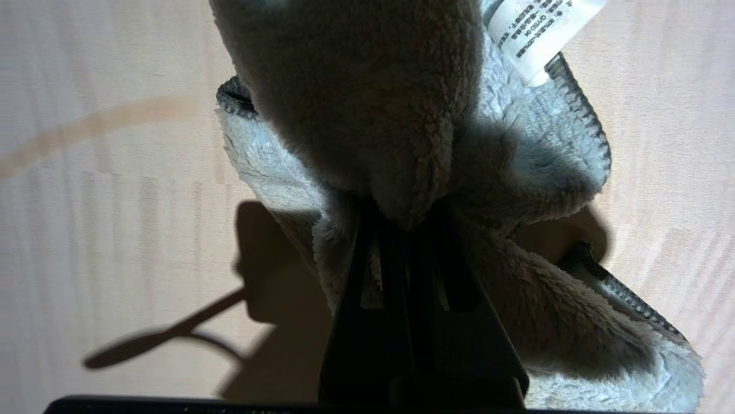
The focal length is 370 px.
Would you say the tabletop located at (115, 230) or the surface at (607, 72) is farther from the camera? tabletop located at (115, 230)
